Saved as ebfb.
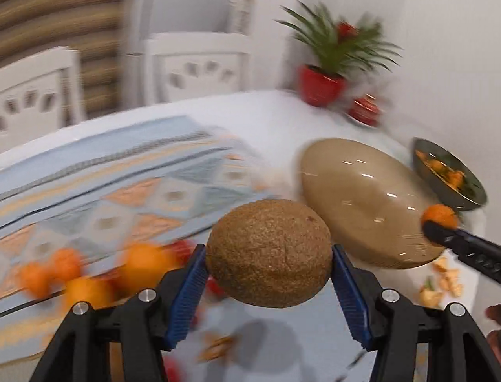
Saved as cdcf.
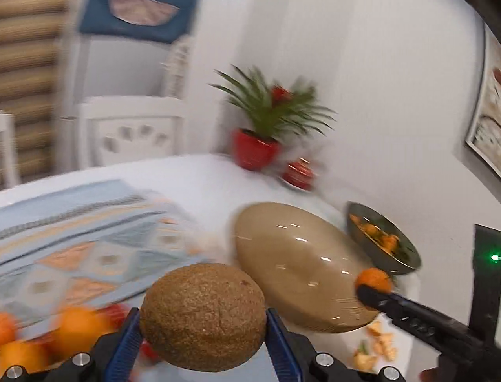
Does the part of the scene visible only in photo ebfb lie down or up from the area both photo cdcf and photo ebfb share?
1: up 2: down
2: down
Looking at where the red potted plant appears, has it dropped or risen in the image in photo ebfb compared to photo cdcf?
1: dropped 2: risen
2: risen
